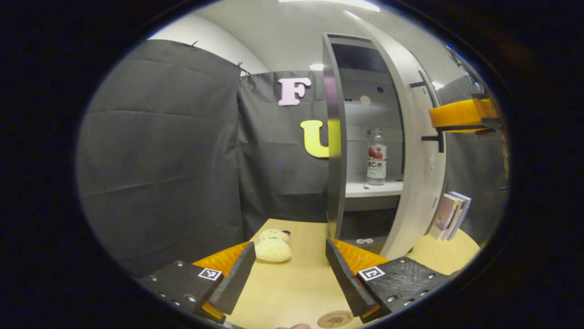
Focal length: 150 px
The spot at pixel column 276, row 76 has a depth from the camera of 40.3 inches.
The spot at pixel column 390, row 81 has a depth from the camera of 20.7 inches.
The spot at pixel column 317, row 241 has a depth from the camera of 24.0 inches.
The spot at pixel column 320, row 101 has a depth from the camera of 39.2 inches.
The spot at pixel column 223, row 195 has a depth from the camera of 35.2 inches.
